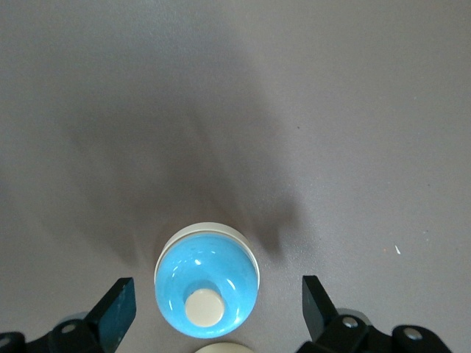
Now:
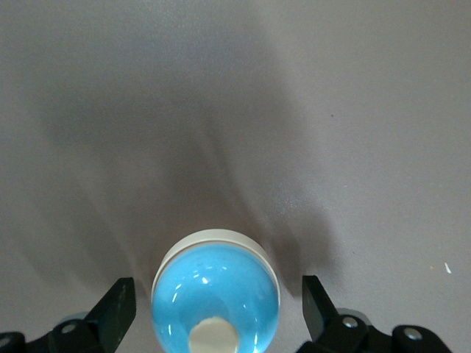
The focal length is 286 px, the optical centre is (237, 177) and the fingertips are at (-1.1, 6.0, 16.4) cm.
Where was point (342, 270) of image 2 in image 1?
[311, 254]
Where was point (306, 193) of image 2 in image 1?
[279, 191]
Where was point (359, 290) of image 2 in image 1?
[326, 270]
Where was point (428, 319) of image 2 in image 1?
[384, 293]
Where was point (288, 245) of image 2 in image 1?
[267, 233]
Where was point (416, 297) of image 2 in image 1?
[373, 275]
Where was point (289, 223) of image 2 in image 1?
[267, 216]
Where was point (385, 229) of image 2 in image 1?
[346, 219]
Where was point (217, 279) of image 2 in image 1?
[207, 261]
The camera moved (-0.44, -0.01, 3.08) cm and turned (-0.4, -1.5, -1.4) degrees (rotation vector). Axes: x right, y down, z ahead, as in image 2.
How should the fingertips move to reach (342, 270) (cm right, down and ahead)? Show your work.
Match in image 1: (311, 254)
Lens distortion: small
With the camera's turn undone = (311, 254) rotated by (0.4, 1.5, 1.4) degrees = (317, 254)
Disparity in x = 317 − 342 = -25 px
Pixels from centre = 317 − 237 = 80 px
Depth = (focal length × move right − pixels from centre × move ahead) / disparity = (286 × (-0.44) − 80 × 3.08) / (-25) = (-125.84 − 246.4) / (-25) = -372.24 / (-25) = 14.9 cm
Right of the camera = (x − centre x) × depth / focal length = (342 − 237) × 14.9 / 286 = 5.5 cm
Down from the camera = (y − centre y) × depth / focal length = (270 − 177) × 14.9 / 286 = 4.8 cm
From the fingertips = (right, down, depth) − fingertips = (5.5, 4.8, 14.9) − (-1.1, 6.0, 16.4) = (6.6, -1.2, -1.5) cm
Between the fingers? no
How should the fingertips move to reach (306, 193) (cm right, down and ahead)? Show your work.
Match in image 1: (279, 191)
Lens distortion: small
With the camera's turn undone = (279, 191) rotated by (0.4, 1.5, 1.4) degrees = (286, 190)
Disparity in x = 286 − 306 = -20 px
Pixels from centre = 286 − 237 = 49 px
Depth = (focal length × move right − pixels from centre × move ahead) / disparity = (286 × (-0.44) − 49 × 3.08) / (-20) = (-125.84 − 150.92) / (-20) = -276.76 / (-20) = 13.8 cm
Right of the camera = (x − centre x) × depth / focal length = (306 − 237) × 13.8 / 286 = 3.3 cm
Down from the camera = (y − centre y) × depth / focal length = (193 − 177) × 13.8 / 286 = 0.8 cm
From the fingertips = (right, down, depth) − fingertips = (3.3, 0.8, 13.8) − (-1.1, 6.0, 16.4) = (4.4, -5.2, -2.6) cm
Between the fingers? no
